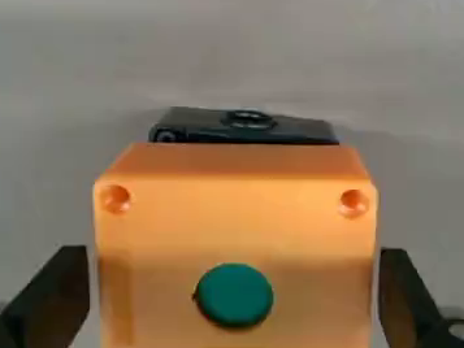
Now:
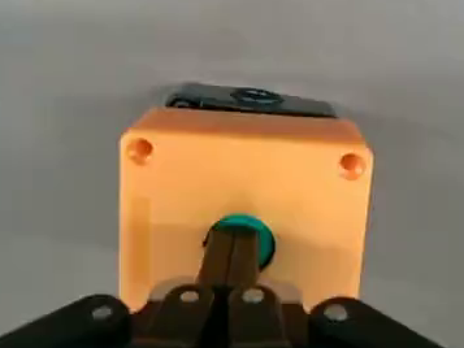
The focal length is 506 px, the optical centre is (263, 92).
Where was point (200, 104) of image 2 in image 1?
[186, 135]
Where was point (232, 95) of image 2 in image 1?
[221, 121]
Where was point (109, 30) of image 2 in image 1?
[87, 50]
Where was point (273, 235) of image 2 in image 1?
[270, 285]
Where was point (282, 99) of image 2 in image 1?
[276, 122]
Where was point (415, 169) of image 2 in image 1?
[425, 187]
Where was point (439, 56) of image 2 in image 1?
[448, 64]
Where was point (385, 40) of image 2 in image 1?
[388, 49]
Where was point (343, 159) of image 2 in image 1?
[344, 195]
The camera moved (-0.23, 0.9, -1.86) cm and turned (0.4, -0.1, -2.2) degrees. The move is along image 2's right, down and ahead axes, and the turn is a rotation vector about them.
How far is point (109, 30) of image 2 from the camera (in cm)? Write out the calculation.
Match in image 1: (87, 50)
Lens distortion: small
Corrected for the turn = (87, 50) rotated by (-0.4, 0.1, 2.2) degrees = (90, 47)
Shift in x = 90 − 109 = -19 px
Pixels from centre = 90 − 263 = -173 px
Depth = (focal length × move right − pixels from centre × move ahead) / shift = (506 × (-0.23) − (-173) × (-1.86)) / (-19) = (-116.38 − 321.78) / (-19) = -438.16 / (-19) = 23.1 cm
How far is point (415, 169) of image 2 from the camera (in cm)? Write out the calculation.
Match in image 1: (425, 187)
Lens distortion: small
Corrected for the turn = (425, 187) rotated by (-0.4, 0.1, 2.2) degrees = (422, 197)
Shift in y = 197 − 169 = 28 px
Pixels from centre = 197 − 92 = 105 px
Depth = (focal length × move down − pixels from centre × move ahead) / shift = (506 × 0.9 − 105 × (-1.86)) / 28 = (455.4 − (-195.3)) / 28 = 650.7 / 28 = 23.2 cm
